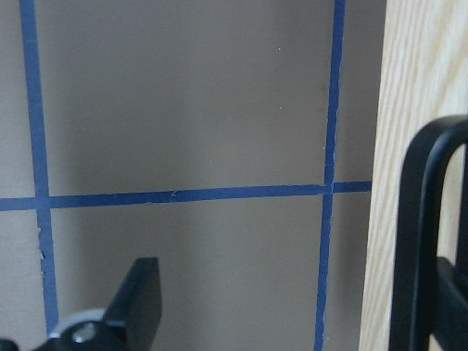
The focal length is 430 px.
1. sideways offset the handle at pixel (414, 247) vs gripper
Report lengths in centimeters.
Right: 3.6 centimeters
